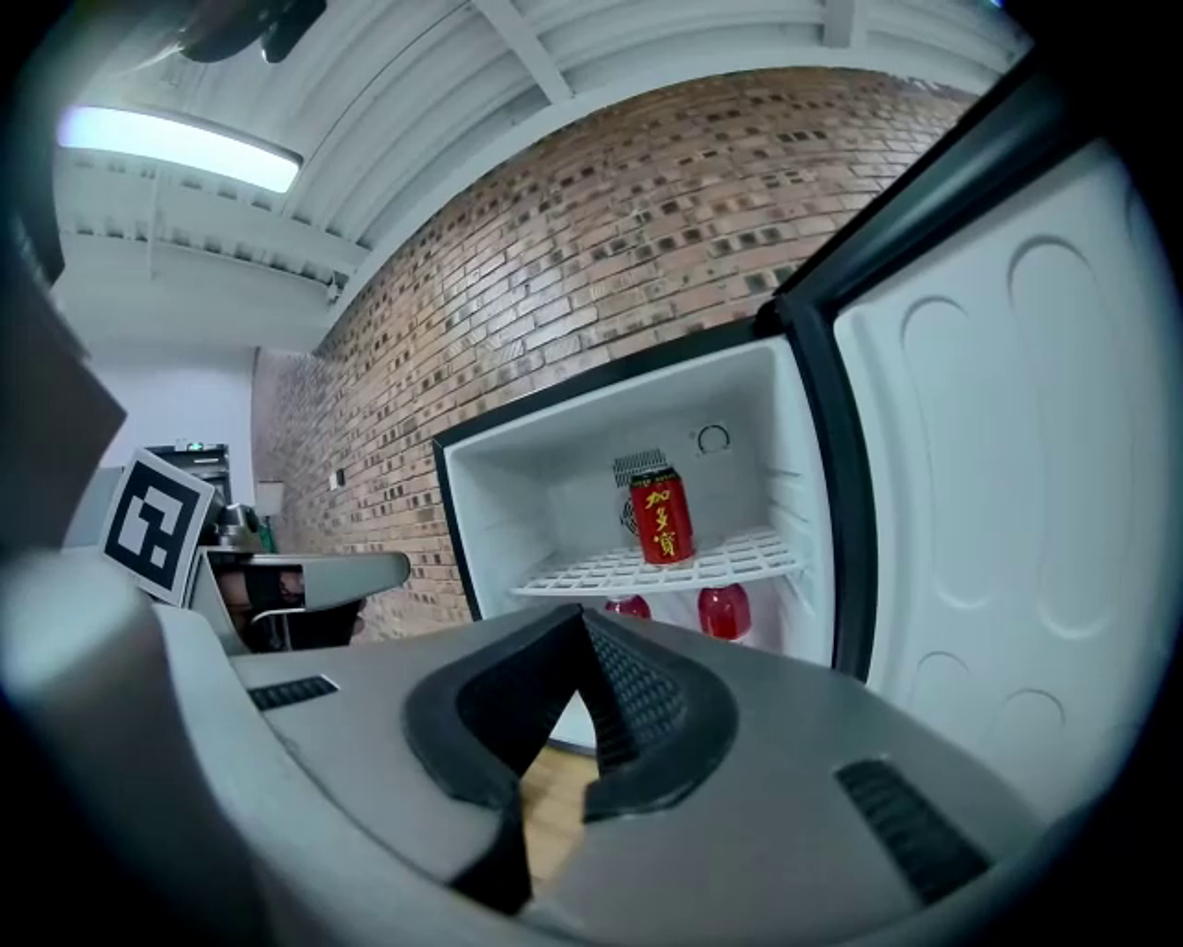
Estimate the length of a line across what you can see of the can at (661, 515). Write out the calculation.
Real size ≈ 6.1 cm
Opposite edges: (635, 521), (688, 511)
Apparent size = sqrt((688 - 635)^2 + (521 - 511)^2) = 54 px
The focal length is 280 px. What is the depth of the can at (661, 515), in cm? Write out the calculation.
Distance from the camera = focal length * real size / apparent size = 280 * 6.1 / 54 = 31.6 cm
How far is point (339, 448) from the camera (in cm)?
126.4
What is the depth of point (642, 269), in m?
0.604
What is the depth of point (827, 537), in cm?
17.6
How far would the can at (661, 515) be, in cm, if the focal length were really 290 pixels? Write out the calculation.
Distance from the camera = focal length * real size / apparent size = 290 * 6.1 / 54 = 32.8 cm
